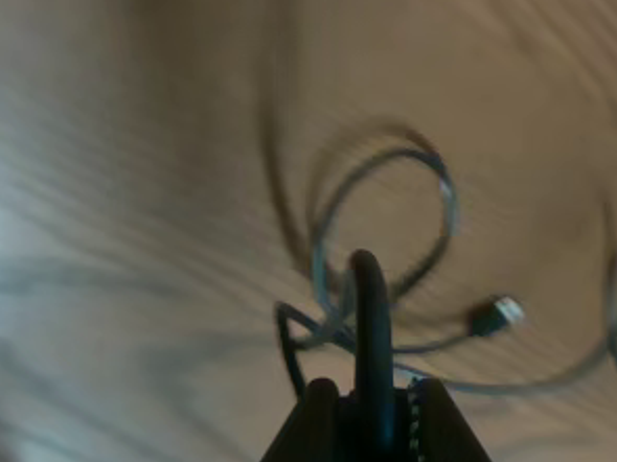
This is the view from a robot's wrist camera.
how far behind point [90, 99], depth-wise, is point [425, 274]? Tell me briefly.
3.2 in behind.

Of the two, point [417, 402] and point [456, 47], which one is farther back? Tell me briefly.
Point [456, 47] is deeper.

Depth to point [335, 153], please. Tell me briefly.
Roughly 12.7 in.

